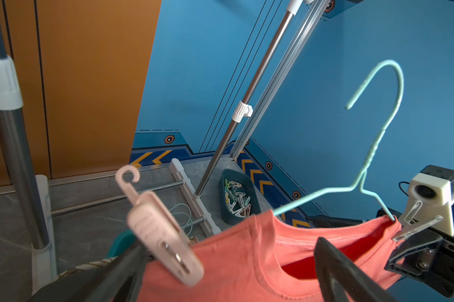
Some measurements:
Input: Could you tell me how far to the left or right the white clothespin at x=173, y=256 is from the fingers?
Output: Approximately 0.034 m to the left.
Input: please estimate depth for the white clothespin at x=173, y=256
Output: 0.100 m from the camera.
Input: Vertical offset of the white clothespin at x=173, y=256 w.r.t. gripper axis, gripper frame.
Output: Jog 0.009 m down.
